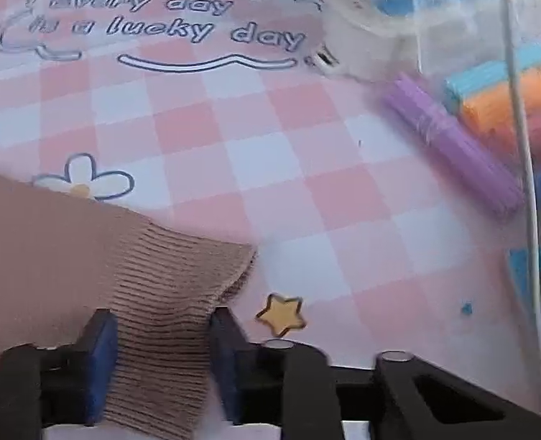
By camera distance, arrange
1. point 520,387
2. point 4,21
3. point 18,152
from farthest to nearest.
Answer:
point 4,21 → point 18,152 → point 520,387

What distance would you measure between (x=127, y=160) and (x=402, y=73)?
12.4cm

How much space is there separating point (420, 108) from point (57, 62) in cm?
17.8

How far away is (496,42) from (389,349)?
15.2 centimetres

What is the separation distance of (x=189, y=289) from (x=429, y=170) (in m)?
0.107

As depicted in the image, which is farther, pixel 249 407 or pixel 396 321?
pixel 396 321

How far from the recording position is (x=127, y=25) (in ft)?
0.880

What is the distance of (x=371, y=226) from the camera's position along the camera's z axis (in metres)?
0.195

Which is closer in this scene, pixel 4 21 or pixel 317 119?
pixel 317 119

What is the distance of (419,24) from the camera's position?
0.214 m

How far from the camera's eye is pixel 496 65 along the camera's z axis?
0.226 meters

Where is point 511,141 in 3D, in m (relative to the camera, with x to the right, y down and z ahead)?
(0.100, -0.030, 0.203)

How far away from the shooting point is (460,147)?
8.02 inches

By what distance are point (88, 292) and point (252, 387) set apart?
0.318 ft

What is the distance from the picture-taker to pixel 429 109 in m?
0.213

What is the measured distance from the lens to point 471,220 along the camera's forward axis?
0.645ft

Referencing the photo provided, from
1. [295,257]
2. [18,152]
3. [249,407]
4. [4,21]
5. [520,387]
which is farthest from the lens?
[4,21]

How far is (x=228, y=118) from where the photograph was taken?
0.741 ft

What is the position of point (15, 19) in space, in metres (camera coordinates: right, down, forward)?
(-0.148, -0.121, 0.277)

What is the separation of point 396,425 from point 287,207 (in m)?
0.128

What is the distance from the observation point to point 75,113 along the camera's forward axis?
0.227 metres

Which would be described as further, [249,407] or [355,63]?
[355,63]

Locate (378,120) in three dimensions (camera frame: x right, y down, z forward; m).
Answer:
(0.048, -0.042, 0.227)
